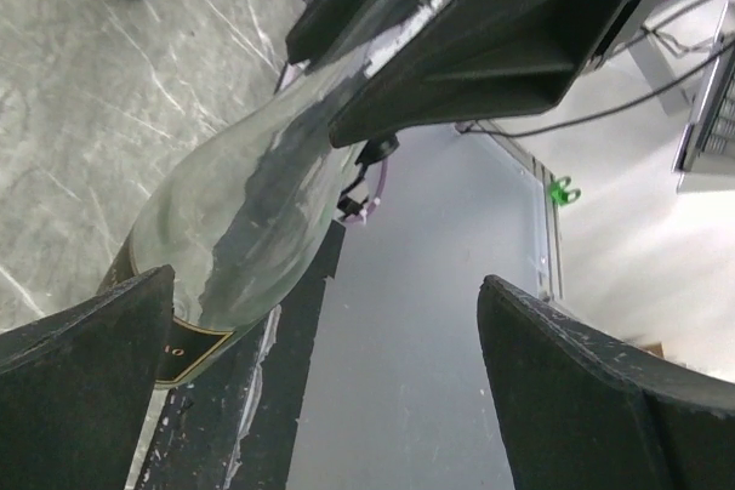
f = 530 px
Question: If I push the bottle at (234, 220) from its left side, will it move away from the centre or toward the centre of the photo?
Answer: Toward the centre

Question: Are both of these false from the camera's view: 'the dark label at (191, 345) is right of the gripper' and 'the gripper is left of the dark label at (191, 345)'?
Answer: Yes

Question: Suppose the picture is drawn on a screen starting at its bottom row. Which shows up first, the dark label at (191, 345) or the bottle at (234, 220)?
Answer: The dark label

